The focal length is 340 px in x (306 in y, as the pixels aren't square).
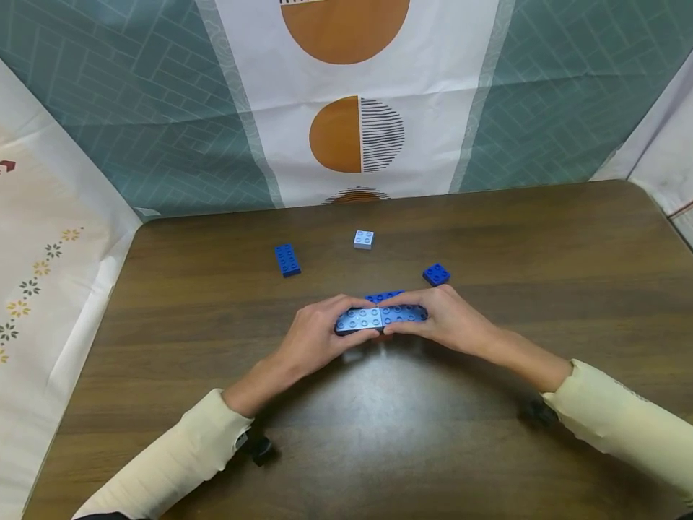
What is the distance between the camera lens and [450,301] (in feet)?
1.343

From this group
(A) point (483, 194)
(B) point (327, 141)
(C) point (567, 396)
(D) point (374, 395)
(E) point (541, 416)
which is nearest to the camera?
(C) point (567, 396)

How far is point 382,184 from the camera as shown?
0.651m

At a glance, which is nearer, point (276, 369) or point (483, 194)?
point (276, 369)

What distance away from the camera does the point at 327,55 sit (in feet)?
1.467

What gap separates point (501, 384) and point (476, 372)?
3.6 centimetres

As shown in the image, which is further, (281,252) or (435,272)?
(281,252)

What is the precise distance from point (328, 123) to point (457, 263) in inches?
12.97

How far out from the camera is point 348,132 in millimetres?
538

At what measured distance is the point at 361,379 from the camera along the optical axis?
498 mm

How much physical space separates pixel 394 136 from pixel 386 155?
1.49 inches

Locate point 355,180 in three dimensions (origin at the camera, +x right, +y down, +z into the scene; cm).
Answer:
(1.6, -16.5, 63.6)

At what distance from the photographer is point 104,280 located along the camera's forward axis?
0.626 metres

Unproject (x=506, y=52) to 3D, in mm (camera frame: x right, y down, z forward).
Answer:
(214, -308, 461)

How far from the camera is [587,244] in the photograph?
22.88 inches

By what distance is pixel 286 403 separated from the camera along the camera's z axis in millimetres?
488

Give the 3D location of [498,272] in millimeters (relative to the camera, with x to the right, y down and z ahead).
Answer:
(252, 22, 570)

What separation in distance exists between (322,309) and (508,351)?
221mm

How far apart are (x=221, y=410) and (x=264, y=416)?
0.366ft

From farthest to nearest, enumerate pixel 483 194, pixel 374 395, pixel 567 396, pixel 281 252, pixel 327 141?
1. pixel 483 194
2. pixel 281 252
3. pixel 327 141
4. pixel 374 395
5. pixel 567 396

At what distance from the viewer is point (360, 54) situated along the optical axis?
0.450 meters

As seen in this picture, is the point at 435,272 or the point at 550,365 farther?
the point at 435,272

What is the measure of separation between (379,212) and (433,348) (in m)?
0.308
